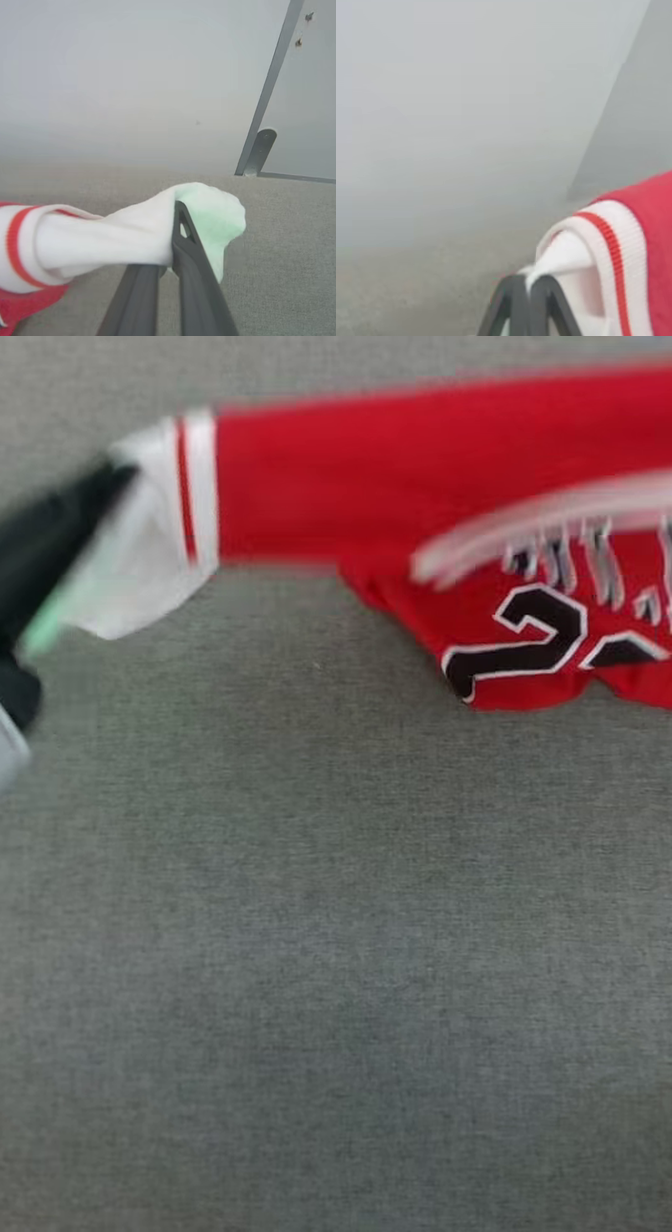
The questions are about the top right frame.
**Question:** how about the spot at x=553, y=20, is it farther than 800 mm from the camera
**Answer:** No.

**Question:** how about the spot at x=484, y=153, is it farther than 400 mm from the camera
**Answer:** Yes.

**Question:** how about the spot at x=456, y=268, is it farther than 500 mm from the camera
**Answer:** No.

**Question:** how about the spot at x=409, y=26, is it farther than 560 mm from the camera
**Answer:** No.

